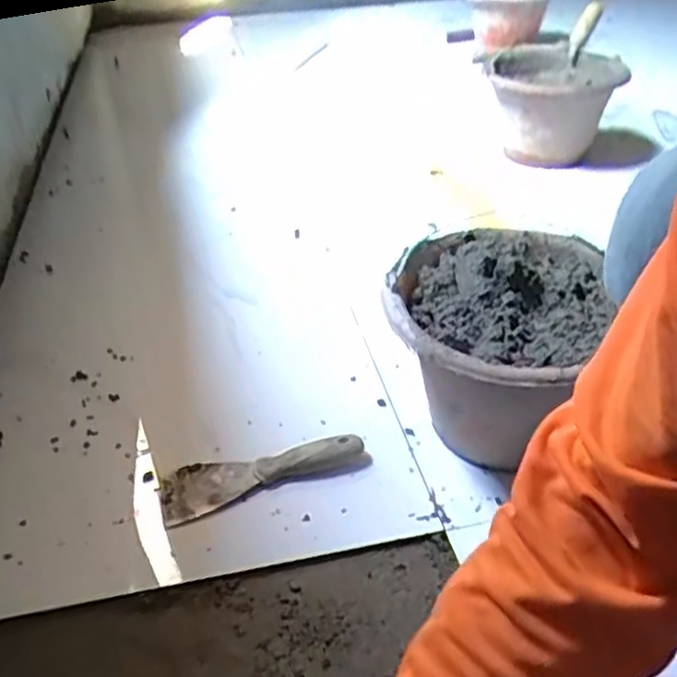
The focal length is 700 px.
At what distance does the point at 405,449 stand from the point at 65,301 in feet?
2.409

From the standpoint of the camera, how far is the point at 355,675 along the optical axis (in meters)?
0.541

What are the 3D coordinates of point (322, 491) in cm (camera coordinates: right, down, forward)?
(-1.6, 15.0, 69.0)

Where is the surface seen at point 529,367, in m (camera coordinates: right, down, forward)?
(0.153, 0.023, 0.563)

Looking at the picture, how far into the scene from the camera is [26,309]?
113.1cm

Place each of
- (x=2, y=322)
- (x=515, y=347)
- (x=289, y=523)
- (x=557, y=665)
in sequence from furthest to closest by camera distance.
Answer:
(x=2, y=322)
(x=289, y=523)
(x=515, y=347)
(x=557, y=665)

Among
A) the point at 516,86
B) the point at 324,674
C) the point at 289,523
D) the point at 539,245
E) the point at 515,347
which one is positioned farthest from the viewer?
the point at 516,86

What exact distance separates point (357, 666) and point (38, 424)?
0.451 meters

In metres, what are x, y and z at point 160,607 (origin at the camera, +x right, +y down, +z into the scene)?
(-0.151, 0.229, 0.600)

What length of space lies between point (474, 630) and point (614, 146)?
4.437 ft

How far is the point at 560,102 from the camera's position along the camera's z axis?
131.0 cm

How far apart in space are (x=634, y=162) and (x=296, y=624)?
1258 mm

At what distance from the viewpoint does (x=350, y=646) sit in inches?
22.20

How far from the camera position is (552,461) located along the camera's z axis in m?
0.348

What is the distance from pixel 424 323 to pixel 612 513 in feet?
1.220

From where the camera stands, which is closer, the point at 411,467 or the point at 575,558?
the point at 575,558

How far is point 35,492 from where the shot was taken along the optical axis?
70.6 cm

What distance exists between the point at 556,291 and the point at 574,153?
818 mm

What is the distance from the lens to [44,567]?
0.628m

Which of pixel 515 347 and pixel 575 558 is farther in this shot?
pixel 515 347

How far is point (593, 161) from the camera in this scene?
1.432 m

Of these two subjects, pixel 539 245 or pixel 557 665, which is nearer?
pixel 557 665

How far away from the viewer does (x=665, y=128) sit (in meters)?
1.539
